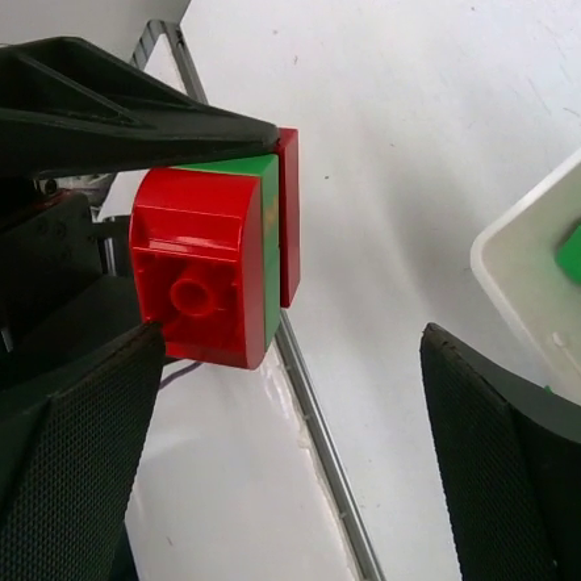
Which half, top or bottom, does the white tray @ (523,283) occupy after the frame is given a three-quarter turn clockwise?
top
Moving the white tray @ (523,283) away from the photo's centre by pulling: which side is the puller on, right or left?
right
